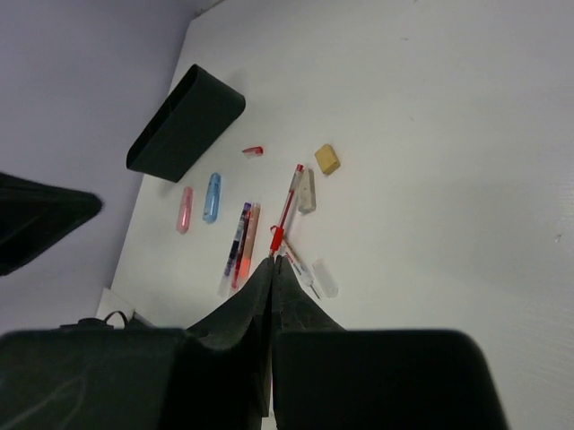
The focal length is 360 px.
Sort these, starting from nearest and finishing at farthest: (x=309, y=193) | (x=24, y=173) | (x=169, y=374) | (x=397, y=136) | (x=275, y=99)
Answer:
1. (x=169, y=374)
2. (x=397, y=136)
3. (x=309, y=193)
4. (x=275, y=99)
5. (x=24, y=173)

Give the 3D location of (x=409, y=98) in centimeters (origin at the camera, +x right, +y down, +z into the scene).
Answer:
(13.0, -12.8, 38.1)

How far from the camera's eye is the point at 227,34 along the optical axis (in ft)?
2.41

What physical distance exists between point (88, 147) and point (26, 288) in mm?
326

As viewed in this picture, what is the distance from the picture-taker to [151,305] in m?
0.66

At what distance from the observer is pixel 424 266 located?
1.059 ft

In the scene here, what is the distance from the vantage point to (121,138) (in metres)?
0.83

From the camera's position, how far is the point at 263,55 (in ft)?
2.01

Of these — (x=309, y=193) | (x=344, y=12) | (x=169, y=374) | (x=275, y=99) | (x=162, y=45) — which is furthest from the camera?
(x=162, y=45)

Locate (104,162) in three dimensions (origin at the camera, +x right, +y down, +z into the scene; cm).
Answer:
(-42.3, -12.7, 80.8)

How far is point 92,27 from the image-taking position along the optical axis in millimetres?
766

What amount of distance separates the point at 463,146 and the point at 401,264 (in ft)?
0.41

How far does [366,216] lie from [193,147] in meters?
0.39

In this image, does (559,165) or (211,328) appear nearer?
(211,328)

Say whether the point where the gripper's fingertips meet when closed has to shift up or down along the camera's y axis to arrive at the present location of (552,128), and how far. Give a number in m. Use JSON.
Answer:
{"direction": "up", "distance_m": 0.090}

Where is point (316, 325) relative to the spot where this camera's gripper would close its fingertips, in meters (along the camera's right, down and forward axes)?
(0.011, 0.005, -0.071)

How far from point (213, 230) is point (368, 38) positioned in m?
0.36

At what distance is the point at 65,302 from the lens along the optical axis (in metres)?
0.78

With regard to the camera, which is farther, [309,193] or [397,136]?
[309,193]

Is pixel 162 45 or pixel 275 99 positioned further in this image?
pixel 162 45

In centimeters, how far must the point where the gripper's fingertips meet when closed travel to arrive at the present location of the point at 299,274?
27.2

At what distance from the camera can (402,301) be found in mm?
329

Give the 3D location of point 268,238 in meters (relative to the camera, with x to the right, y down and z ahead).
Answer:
(-0.027, 0.029, 0.480)

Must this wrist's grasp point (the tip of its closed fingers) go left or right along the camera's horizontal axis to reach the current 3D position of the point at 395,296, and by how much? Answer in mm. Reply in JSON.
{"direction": "right", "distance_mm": 107}

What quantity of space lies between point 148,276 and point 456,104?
610mm

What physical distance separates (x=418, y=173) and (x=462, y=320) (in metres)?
0.14

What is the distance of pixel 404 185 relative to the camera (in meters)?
0.36
